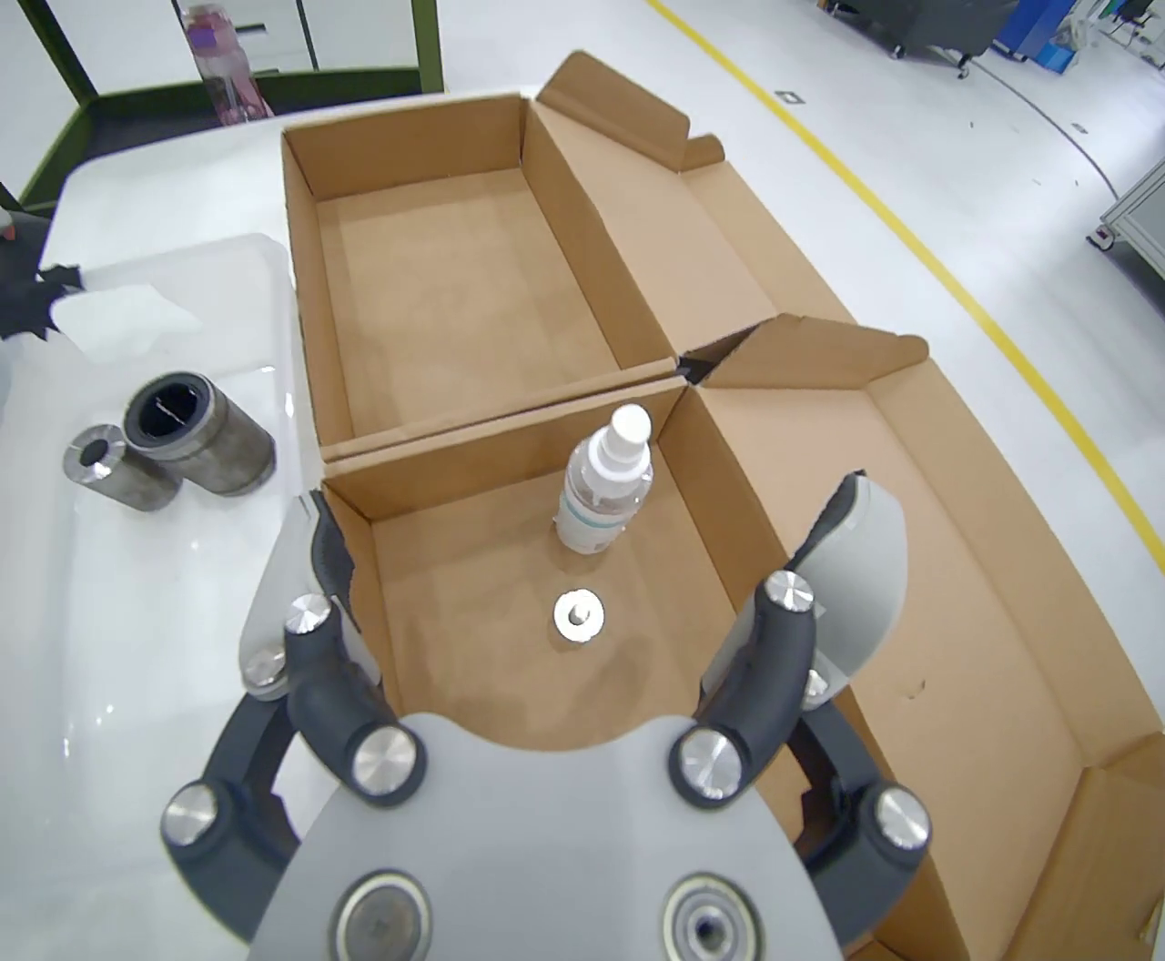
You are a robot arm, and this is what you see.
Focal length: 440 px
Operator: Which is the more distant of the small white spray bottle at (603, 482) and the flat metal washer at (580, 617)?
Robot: flat metal washer
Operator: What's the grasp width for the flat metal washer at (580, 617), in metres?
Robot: 0.032
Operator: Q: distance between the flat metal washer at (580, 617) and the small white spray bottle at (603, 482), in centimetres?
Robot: 11.7
